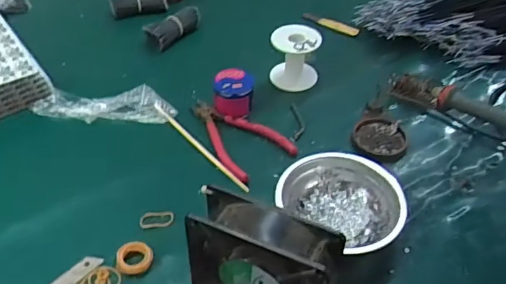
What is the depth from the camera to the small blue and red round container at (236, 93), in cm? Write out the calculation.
Edges: (233, 68), (233, 117)
Actual span across the line of sight ≈ 6.5 cm
Span in the image = 117 − 68 = 49 px
Focal length ≈ 500 px
Depth = focal length × actual span ÷ span in the image = 500 × 6.5 ÷ 49 = 66.3 cm
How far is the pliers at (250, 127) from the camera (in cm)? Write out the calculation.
Edges: (194, 107), (297, 153)
Actual span across the line of sight ≈ 14.0 cm
Span in the image = √((297 − 194)² + (153 − 107)²) = 113 px
Depth = focal length × actual span ÷ span in the image = 500 × 14.0 ÷ 113 = 61.9 cm
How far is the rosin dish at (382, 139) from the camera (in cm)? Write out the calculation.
Edges: (351, 140), (407, 140)
Actual span across the line of sight ≈ 7.1 cm
Span in the image = 407 − 351 = 56 px
Depth = focal length × actual span ÷ span in the image = 500 × 7.1 ÷ 56 = 63.4 cm
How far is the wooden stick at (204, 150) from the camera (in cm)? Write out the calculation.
Edges: (153, 104), (248, 192)
Actual span across the line of sight ≈ 15.6 cm
Span in the image = √((248 − 153)² + (192 − 104)²) = 129 px
Depth = focal length × actual span ÷ span in the image = 500 × 15.6 ÷ 129 = 60.5 cm
